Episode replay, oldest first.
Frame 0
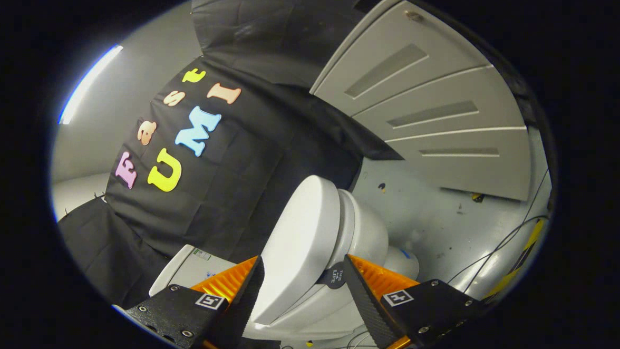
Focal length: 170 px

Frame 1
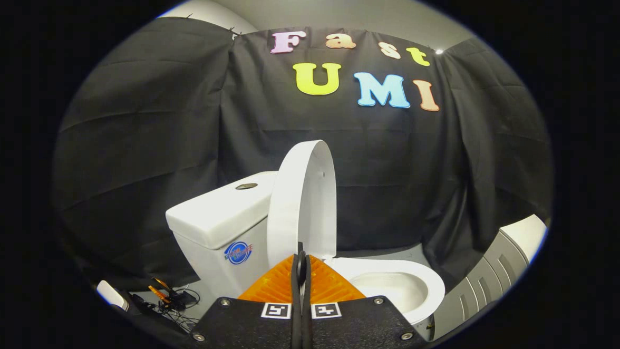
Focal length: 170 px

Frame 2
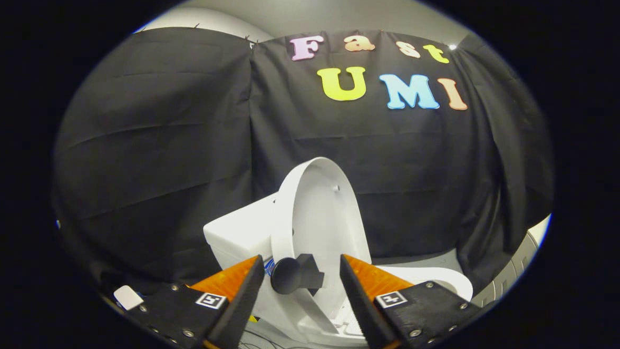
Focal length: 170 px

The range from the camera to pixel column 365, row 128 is 975 mm.
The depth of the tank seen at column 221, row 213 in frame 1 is 202 mm.
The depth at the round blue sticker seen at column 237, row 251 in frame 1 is 204 mm.
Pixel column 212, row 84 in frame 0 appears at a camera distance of 1081 mm.
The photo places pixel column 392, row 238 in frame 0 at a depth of 579 mm.
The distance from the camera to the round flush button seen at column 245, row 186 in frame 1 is 347 mm.
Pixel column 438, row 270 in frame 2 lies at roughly 314 mm from the camera.
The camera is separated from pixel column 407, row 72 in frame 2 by 874 mm.
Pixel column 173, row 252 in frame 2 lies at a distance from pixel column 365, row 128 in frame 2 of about 1294 mm.
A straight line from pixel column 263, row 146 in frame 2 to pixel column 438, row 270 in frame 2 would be 1151 mm long.
